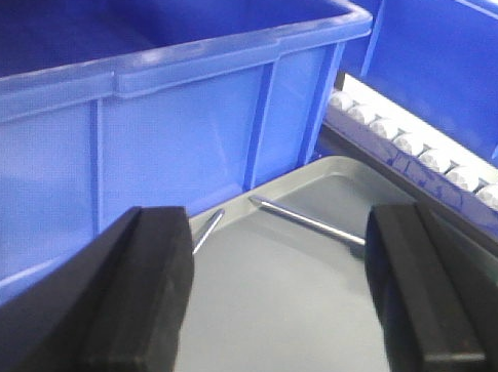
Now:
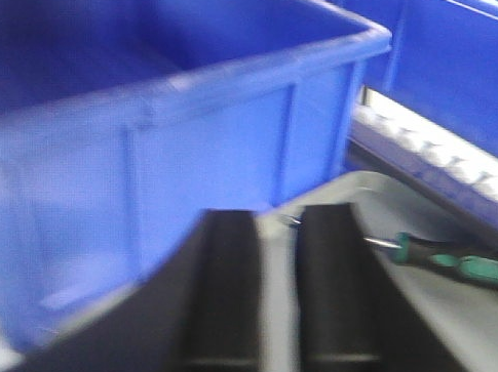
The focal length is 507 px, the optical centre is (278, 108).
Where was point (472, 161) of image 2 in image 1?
[442, 150]
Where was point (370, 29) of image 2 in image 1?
[351, 12]
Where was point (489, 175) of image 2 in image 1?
[457, 165]
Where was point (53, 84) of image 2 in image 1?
[19, 54]
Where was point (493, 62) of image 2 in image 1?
[469, 51]
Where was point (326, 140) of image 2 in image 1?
[300, 124]
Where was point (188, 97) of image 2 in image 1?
[159, 73]
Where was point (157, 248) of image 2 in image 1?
hidden
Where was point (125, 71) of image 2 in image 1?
[96, 44]
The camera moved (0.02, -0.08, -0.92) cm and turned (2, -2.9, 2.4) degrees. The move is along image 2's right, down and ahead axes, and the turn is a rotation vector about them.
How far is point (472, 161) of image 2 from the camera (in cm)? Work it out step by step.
Match in image 1: (442, 150)
Lens distortion: small
With the camera's turn undone = (442, 150) rotated by (-2, 2.9, -2.4) degrees = (473, 161)
Disparity in x = 473 - 472 = 1 px, too small to triangulate
Depth ≈ 60.0 cm
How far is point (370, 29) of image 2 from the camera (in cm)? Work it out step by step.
Match in image 1: (351, 12)
Lens distortion: small
With the camera's turn undone = (351, 12) rotated by (-2, 2.9, -2.4) degrees = (373, 26)
Disparity in x = 373 - 370 = 3 px, too small to triangulate
Depth ≈ 44.2 cm
